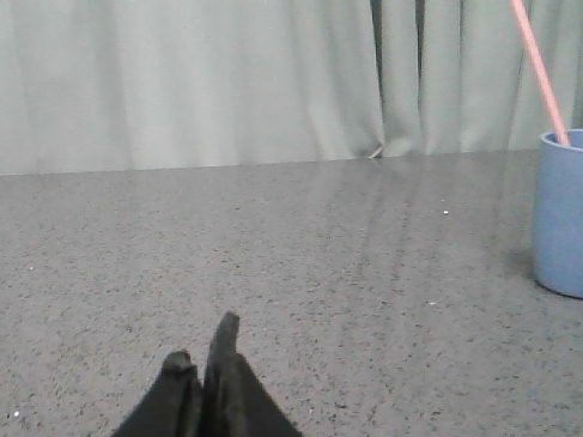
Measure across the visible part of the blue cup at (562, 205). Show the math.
Physical size ≈ 10.5 cm
Endpoints: (562, 145), (562, 293)
Size in the image = 293 − 145 = 148 px
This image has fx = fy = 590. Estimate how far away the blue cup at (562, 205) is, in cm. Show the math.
Distance from the camera = focal length × physical size ÷ size in the image = 590 × 10.5 ÷ 148 = 41.9 cm
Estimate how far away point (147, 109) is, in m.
0.760
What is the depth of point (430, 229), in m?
0.549
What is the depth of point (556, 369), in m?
0.335
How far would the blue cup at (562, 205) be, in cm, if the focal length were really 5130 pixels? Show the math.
Distance from the camera = focal length × physical size ÷ size in the image = 5130 × 10.5 ÷ 148 = 364.0 cm
